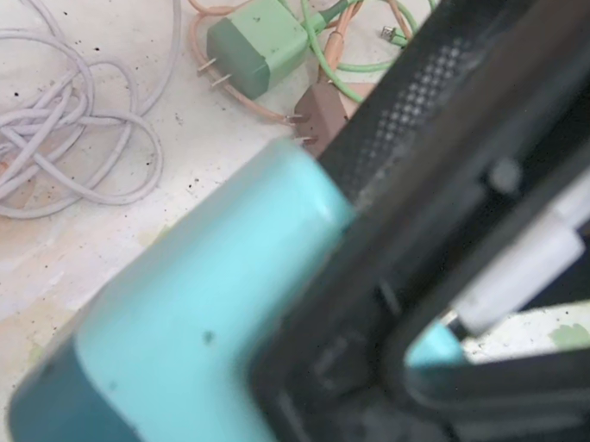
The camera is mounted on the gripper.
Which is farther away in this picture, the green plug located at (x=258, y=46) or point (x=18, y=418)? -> green plug located at (x=258, y=46)
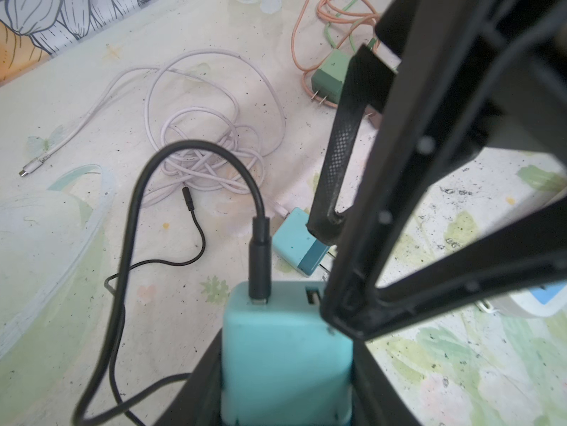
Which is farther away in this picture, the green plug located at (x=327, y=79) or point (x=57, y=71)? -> point (x=57, y=71)
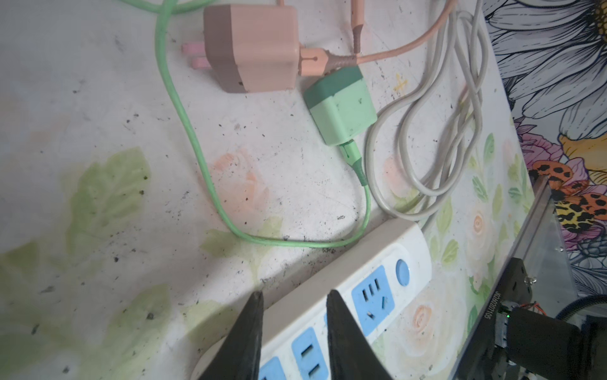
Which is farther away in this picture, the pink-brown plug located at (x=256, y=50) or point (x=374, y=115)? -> point (x=374, y=115)
